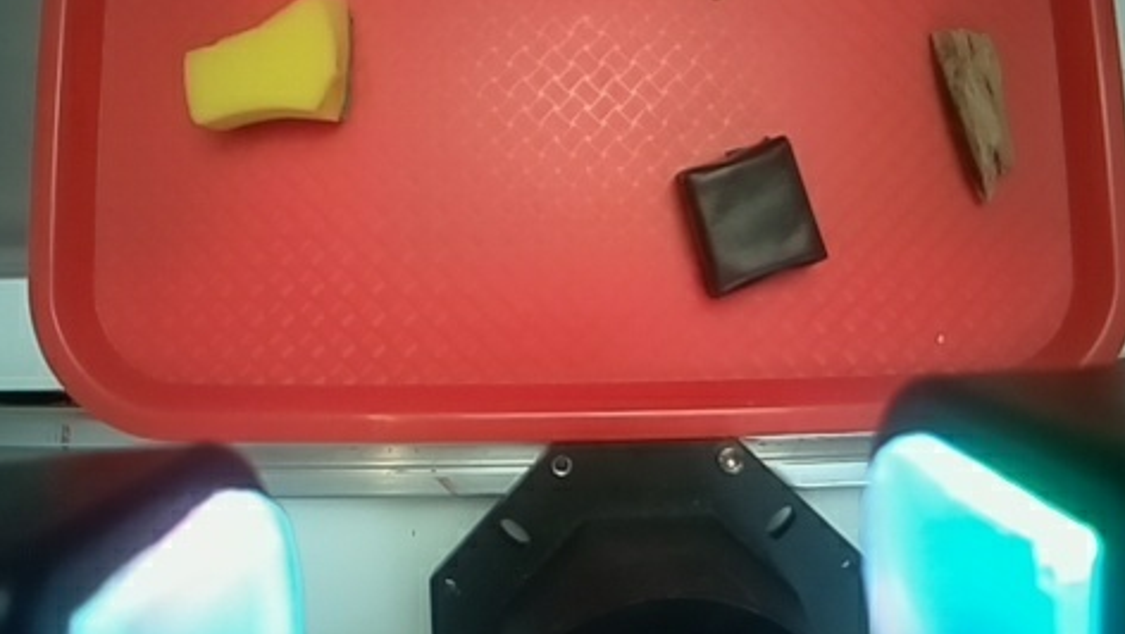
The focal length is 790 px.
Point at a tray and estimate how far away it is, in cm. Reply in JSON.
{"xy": [463, 263], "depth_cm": 29.0}
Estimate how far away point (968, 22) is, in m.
0.30
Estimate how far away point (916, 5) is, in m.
0.30
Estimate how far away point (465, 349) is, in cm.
28.7
